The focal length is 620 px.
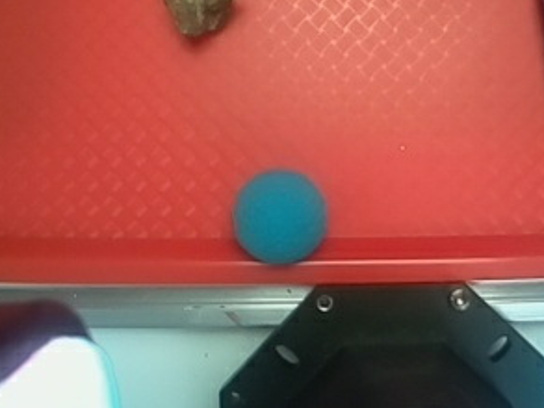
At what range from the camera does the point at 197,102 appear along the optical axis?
271 millimetres

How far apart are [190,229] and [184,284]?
2.5 centimetres

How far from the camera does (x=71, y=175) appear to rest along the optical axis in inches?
10.94

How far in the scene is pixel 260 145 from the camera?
0.271 m

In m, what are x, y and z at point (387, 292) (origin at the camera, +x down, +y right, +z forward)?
(0.037, 0.048, 0.258)

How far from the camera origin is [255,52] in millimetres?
268

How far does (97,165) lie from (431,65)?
15.4cm

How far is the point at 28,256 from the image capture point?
0.897 feet

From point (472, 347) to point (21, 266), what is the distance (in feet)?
0.628

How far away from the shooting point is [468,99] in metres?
0.263

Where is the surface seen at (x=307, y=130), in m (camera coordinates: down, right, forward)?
(-0.032, 0.015, 0.269)

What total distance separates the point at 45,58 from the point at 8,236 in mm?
80

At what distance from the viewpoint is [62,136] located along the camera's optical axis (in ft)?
0.908

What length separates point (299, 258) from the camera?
25.5 centimetres

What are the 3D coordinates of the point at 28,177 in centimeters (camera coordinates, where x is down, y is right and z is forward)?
(-1.2, -10.7, 27.9)

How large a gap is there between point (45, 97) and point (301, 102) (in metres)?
0.113

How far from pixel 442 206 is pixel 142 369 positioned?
0.493ft

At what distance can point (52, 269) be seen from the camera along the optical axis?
0.272 m
